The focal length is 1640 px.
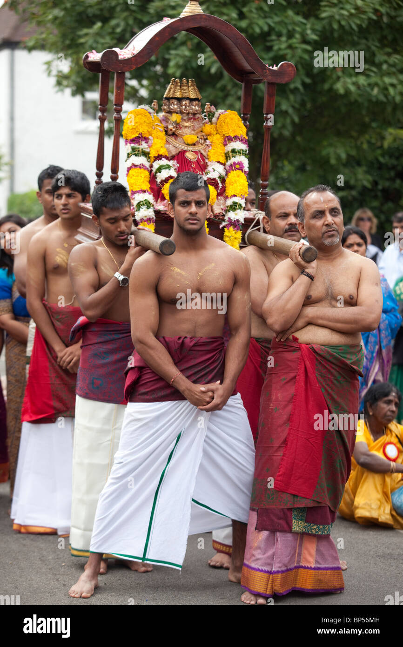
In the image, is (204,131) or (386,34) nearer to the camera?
(204,131)

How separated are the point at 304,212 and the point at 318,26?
816 cm

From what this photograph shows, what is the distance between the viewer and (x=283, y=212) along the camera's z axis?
35.2 feet

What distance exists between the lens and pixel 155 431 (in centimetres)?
889

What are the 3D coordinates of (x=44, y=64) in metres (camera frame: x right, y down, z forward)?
(-1.94, -3.21, 20.23)

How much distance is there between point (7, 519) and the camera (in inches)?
474

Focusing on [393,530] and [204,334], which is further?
[393,530]

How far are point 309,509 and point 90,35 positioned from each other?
9.93m

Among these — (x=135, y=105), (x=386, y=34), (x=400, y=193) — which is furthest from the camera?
(x=400, y=193)

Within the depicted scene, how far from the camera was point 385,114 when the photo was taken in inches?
737

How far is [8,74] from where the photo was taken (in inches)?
1722

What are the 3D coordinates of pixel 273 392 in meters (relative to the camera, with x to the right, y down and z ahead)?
(0.40, 0.38, 9.09)

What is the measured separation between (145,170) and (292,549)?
3.13m

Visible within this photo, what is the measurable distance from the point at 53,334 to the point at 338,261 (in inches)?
112

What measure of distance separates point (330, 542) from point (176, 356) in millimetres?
1355

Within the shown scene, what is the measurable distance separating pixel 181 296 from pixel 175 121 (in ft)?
8.89

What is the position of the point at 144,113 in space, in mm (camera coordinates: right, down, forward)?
(-388, -1417, 11062)

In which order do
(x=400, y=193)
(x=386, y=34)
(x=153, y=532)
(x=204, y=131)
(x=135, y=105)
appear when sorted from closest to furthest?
1. (x=153, y=532)
2. (x=204, y=131)
3. (x=386, y=34)
4. (x=135, y=105)
5. (x=400, y=193)

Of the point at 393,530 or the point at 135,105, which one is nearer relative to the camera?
the point at 393,530

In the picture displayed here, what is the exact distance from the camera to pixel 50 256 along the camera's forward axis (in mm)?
11641

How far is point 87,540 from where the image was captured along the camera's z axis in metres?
9.88

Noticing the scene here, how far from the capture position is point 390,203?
2634cm

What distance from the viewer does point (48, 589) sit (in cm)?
917
